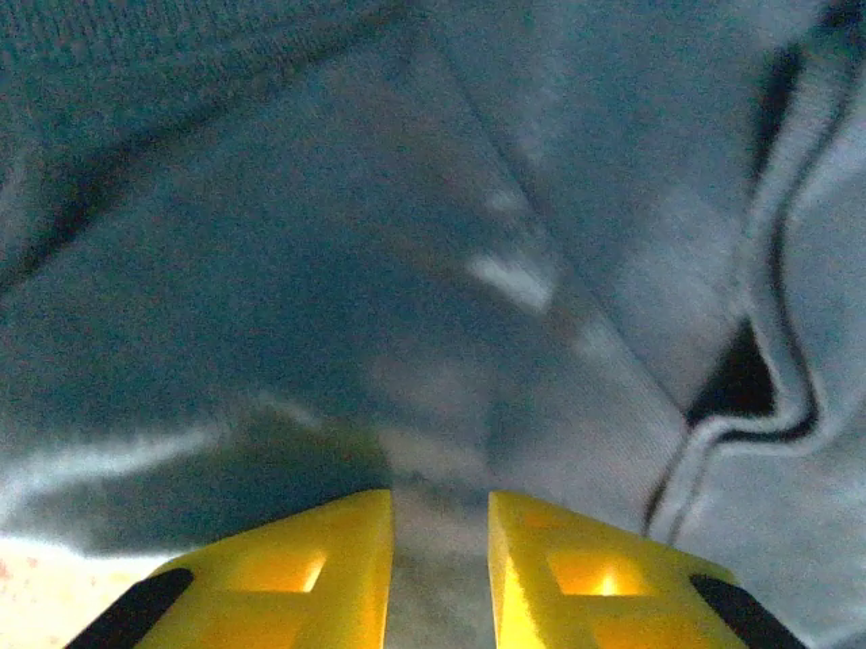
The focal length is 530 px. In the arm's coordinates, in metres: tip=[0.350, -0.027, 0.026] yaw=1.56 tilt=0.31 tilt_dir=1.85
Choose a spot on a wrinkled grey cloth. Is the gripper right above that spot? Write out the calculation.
Wrinkled grey cloth: at (479, 235)
Spot straight below the gripper: (420, 469)
Error right in the picture ≈ 0.011 m
Error up in the picture ≈ 0.047 m
Picture right, in the arm's axes = (cos(yaw), sin(yaw)) = (cos(1.56), sin(1.56)) = (0.011, 1.000)
Picture up, in the arm's axes = (-sin(yaw), cos(yaw)) = (-1.000, 0.011)
Move = error right × picture right + error up × picture up = 0.011 × (0.011, 1.000) + 0.047 × (-1.000, 0.011) = (-0.047, 0.012) m
Target = tip + move = (0.350, -0.027) + (-0.047, 0.012) = (0.303, -0.015) m
Distance to move = √((-0.047)² + 0.012²) = 0.049 m
Lined up (within 0.02 m)? 0.049 ≥ 0.02, so no
